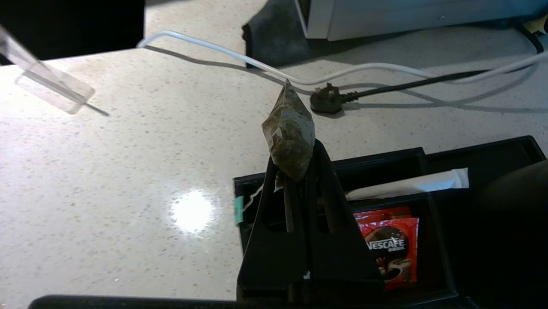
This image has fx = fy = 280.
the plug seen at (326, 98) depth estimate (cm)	34.1
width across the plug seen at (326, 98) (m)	0.040
